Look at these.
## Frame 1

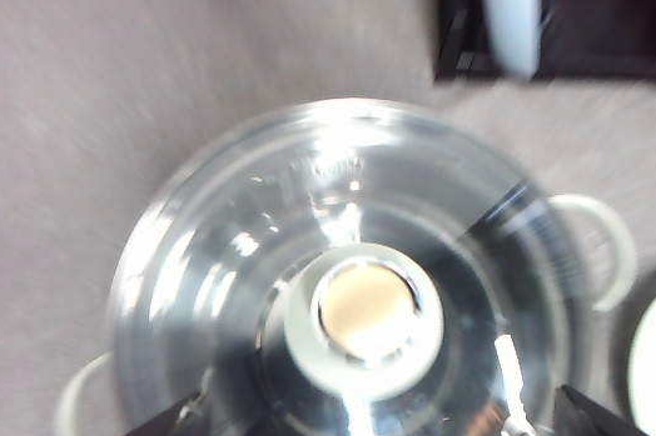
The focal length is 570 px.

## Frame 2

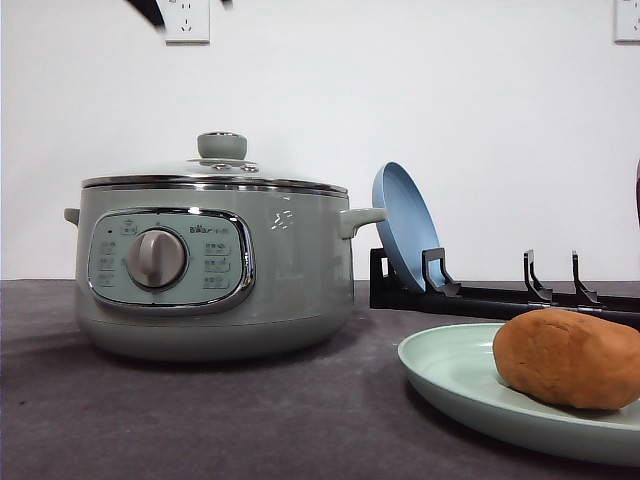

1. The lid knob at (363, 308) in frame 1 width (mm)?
roughly 36 millimetres
